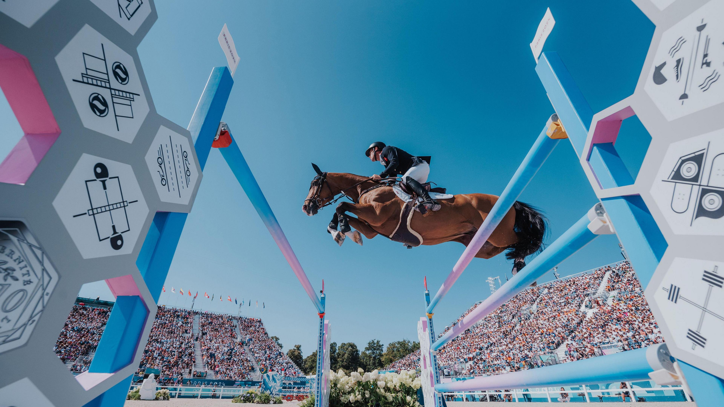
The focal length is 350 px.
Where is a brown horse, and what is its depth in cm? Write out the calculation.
Position in the image: (428, 224)
Edge pixels: (306, 198), (543, 235)
Size in the image = sqrt((543 - 306)**2 + (235 - 198)**2) = 240 px
Physical size ~ 255.3 cm
Depth = focal length * physical size / size in the image = 350 * 255.3 / 240 = 372.3 cm
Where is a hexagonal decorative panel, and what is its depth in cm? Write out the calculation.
Position in the image: (103, 85)
Edge pixels: (75, 35), (132, 141)
Size in the image = sqrt((132 - 75)**2 + (141 - 35)**2) = 120 px
Physical size ~ 37.7 cm
Depth = focal length * physical size / size in the image = 350 * 37.7 / 120 = 110.0 cm
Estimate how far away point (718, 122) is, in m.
1.023
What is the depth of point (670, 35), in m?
1.097
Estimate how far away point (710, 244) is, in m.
1.034
